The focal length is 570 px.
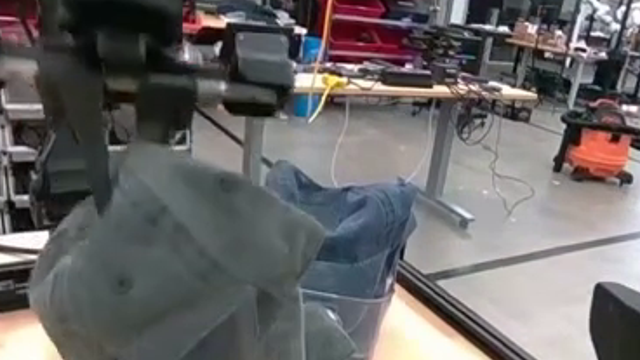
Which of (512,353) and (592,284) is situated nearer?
(512,353)

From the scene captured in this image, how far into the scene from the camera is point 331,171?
3.537 meters

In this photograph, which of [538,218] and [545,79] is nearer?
[538,218]

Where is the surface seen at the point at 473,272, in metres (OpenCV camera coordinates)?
(0.734, 0.439, 2.608)

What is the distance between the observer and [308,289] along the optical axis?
0.526m

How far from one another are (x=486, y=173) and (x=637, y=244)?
4.020ft

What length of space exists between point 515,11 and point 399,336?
5537 mm

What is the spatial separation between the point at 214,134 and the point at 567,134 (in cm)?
261.9

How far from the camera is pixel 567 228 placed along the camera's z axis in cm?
321.9

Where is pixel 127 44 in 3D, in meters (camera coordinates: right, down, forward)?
(-0.097, -0.069, 0.299)

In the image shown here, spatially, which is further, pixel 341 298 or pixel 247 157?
pixel 247 157

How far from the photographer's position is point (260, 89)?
0.331 meters

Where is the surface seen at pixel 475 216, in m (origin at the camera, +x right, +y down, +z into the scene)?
(0.923, 0.217, 3.257)

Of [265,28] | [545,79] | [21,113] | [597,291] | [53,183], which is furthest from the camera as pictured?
[545,79]

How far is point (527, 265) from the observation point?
2.717m

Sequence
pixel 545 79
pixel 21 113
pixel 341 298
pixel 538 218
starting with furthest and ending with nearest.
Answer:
pixel 545 79, pixel 538 218, pixel 21 113, pixel 341 298

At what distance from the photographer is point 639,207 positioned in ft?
12.170

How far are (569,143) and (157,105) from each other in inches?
172.42

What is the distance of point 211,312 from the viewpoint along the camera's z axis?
9.1 centimetres

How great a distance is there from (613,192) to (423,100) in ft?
7.028

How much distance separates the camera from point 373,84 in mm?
2682

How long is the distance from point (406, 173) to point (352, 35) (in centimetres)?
206.6

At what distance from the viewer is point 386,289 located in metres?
0.564
